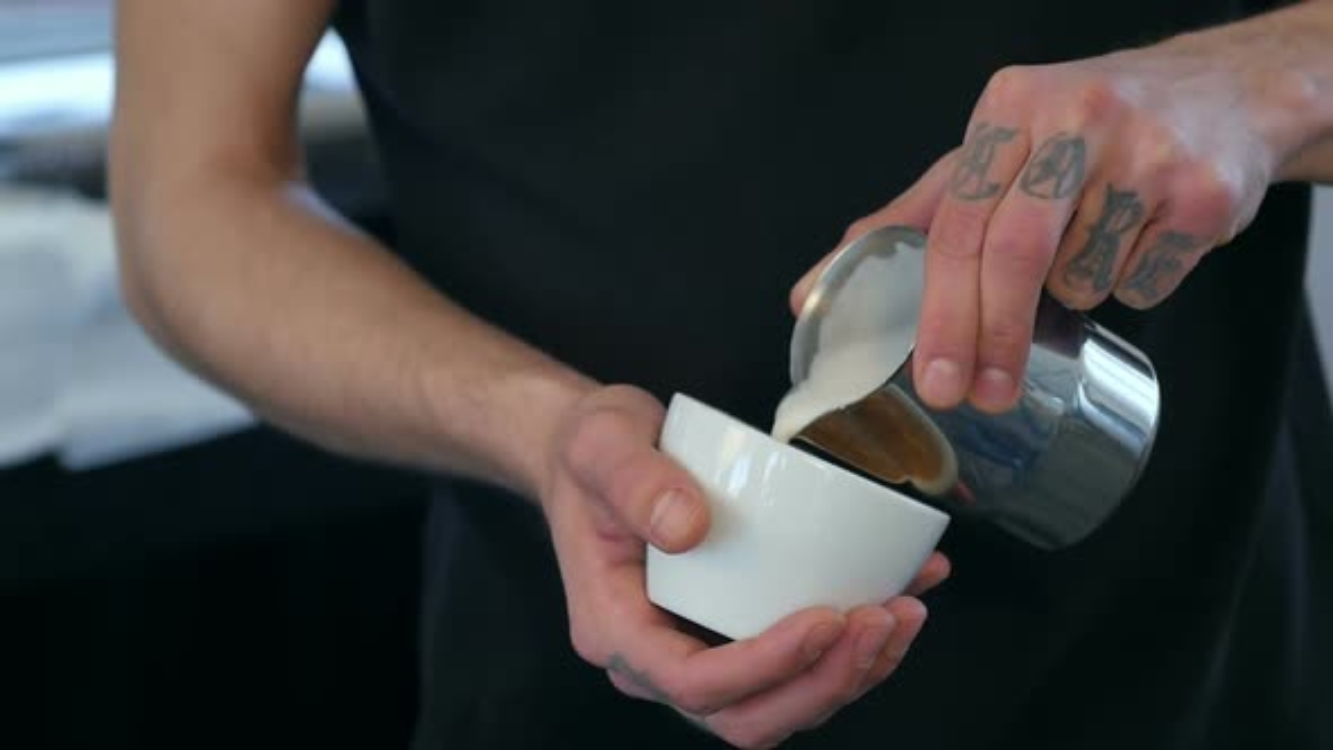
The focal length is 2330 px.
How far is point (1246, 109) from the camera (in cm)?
70.7
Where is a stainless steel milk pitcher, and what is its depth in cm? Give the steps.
Pixel: (977, 448)
Endpoints: (796, 330), (1139, 471)
Size in pixels = sqrt((1139 - 796)^2 + (471 - 330)^2) = 371 px
True size: about 11.8 cm
Depth = focal length * true size / size in pixels = 2330 * 11.8 / 371 = 74.1 cm
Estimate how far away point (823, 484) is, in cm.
68.7
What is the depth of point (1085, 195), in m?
0.678
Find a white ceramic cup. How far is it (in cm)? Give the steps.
Pixel: (780, 529)
Endpoints: (663, 450), (925, 561)
Size in pixels = sqrt((925 - 663)^2 + (561 - 450)^2) = 285 px
True size: about 8.6 cm
Depth = focal length * true size / size in pixels = 2330 * 8.6 / 285 = 70.3 cm
